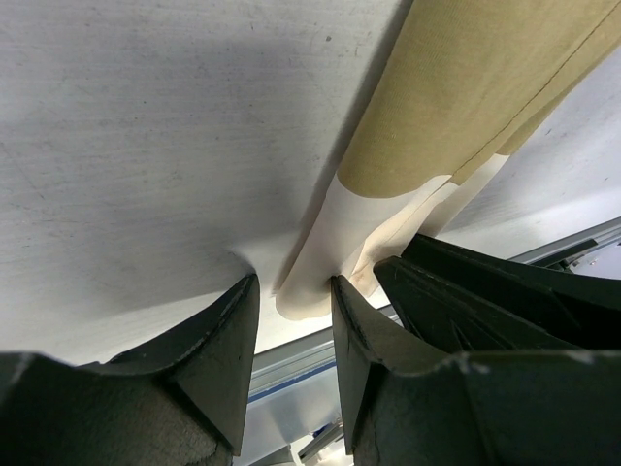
**Question:** Is the spot at (332, 56) nearer to the point the photo was taken from than the spot at (457, 117)?
**Answer:** Yes

**Question:** Tell me the distance from the viewpoint to the spot at (229, 92). [millimeters] Number only.
**Answer:** 81

**Question:** Which is further off, the spot at (216, 183) or the spot at (585, 299)?
**Answer:** spot at (585, 299)

**Question:** Find the real distance, not the image one, between the spot at (393, 27) and the spot at (585, 299). [millimeters] Number only.
**Answer:** 116

**Question:** How far away does the spot at (115, 139) sit from the point where this was shot (millimeters)? Number only.
**Answer:** 78

**Question:** camera to the spot at (393, 27) distance pls
[millimeters] Number only.
**Answer:** 87

